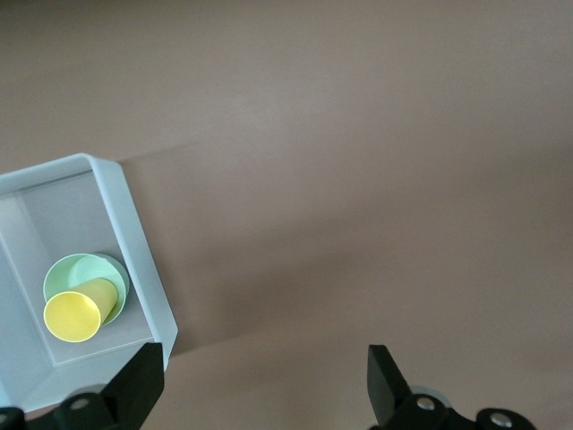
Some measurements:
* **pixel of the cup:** (80, 312)
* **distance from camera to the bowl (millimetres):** 566
